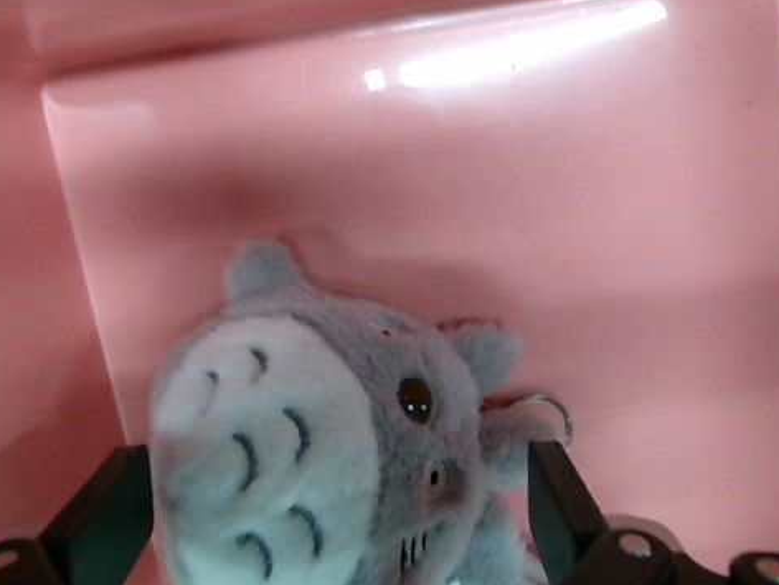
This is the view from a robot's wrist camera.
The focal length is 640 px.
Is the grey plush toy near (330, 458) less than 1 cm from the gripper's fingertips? no
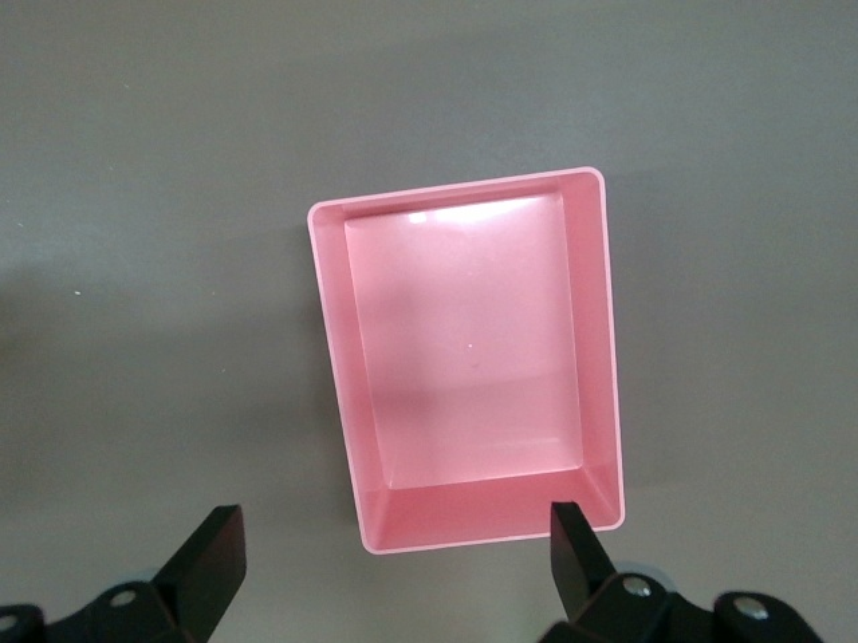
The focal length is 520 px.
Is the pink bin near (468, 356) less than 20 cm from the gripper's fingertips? no
